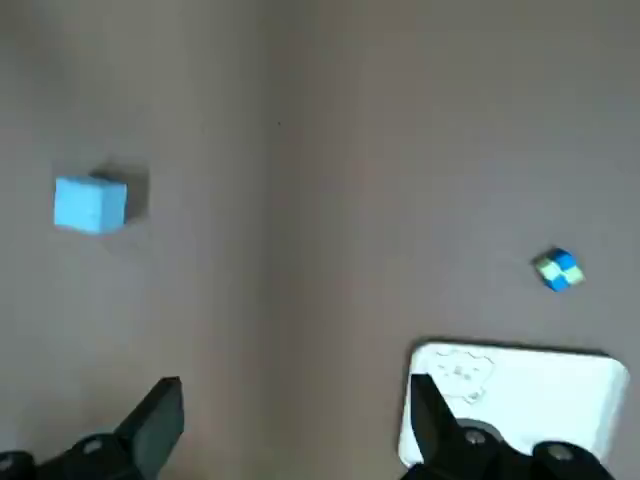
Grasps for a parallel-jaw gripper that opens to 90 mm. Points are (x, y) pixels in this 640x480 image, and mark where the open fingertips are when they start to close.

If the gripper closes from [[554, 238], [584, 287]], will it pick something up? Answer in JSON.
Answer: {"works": true}

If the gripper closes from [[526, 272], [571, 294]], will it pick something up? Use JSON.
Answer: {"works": false, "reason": "slips"}

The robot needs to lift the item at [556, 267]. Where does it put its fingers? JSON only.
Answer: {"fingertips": [[535, 281], [579, 260]]}

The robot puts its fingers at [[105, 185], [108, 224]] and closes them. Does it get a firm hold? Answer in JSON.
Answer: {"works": false, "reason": "too_narrow"}

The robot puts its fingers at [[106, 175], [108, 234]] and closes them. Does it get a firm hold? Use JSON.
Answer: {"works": true}

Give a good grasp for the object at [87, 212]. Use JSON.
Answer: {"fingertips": [[85, 233], [92, 168]]}

